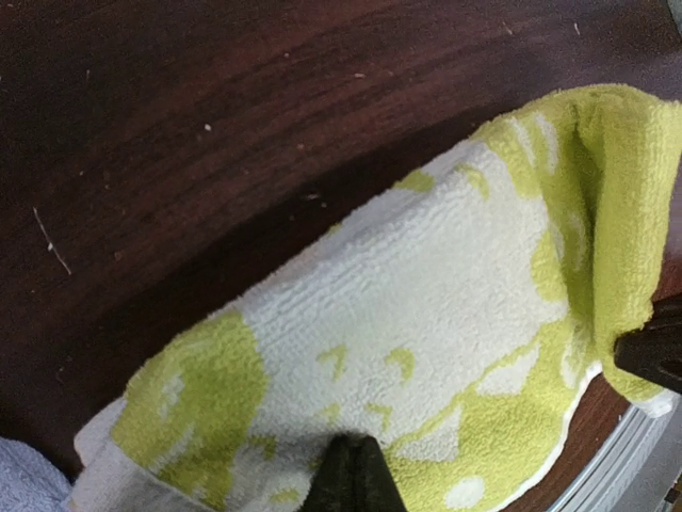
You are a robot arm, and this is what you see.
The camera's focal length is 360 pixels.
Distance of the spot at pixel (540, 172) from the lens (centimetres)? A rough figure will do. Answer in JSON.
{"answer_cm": 9}
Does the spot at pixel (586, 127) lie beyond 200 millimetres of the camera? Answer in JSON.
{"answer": false}
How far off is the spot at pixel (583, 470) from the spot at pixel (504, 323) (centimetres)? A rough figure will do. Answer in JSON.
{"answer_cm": 18}
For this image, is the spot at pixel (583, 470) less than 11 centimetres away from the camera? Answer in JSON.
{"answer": false}
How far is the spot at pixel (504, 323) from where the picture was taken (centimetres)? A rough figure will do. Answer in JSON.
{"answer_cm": 10}
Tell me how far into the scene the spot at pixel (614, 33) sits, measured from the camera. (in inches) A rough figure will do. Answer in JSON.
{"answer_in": 6}
